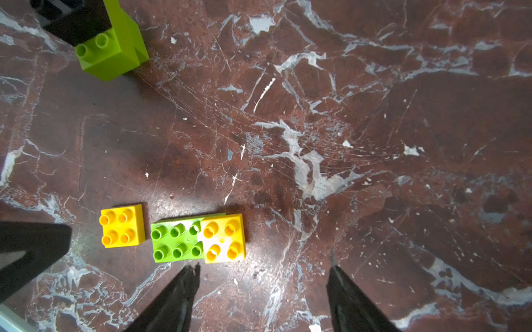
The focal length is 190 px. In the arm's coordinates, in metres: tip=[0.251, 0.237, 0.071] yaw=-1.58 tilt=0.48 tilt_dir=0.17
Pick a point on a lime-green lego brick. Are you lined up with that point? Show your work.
Lime-green lego brick: at (170, 238)
Spot straight below the gripper: (268, 230)
Offset right in the image ≈ -0.081 m
Offset up in the image ≈ -0.004 m
Image right, in the arm's axes = (cos(yaw), sin(yaw)) = (cos(-1.58), sin(-1.58)) = (-0.009, -1.000)
Image up, in the arm's axes = (-sin(yaw), cos(yaw)) = (1.000, -0.009)
Move = offset right × image right + offset up × image up = -0.081 × (-0.009, -1.000) + (-0.004) × (1.000, -0.009) = (-0.003, 0.081) m
Goal = tip + move = (0.251, 0.237) + (-0.003, 0.081) = (0.248, 0.318) m
Length of the move = √((-0.003)² + 0.081²) = 0.081 m
Lined up (within 0.02 m)? 0.081 ≥ 0.02, so no
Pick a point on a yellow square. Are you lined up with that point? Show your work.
Yellow square: at (120, 220)
Spot straight below the gripper: (268, 230)
Offset right in the image ≈ -0.124 m
Offset up in the image ≈ 0.009 m
Image right, in the arm's axes = (cos(yaw), sin(yaw)) = (cos(-1.58), sin(-1.58)) = (-0.009, -1.000)
Image up, in the arm's axes = (-sin(yaw), cos(yaw)) = (1.000, -0.009)
Move = offset right × image right + offset up × image up = -0.124 × (-0.009, -1.000) + 0.009 × (1.000, -0.009) = (0.010, 0.124) m
Goal = tip + move = (0.251, 0.237) + (0.010, 0.124) = (0.261, 0.361) m
Length of the move = √(0.010² + 0.124²) = 0.124 m
Lined up (within 0.02 m)? 0.124 ≥ 0.02, so no
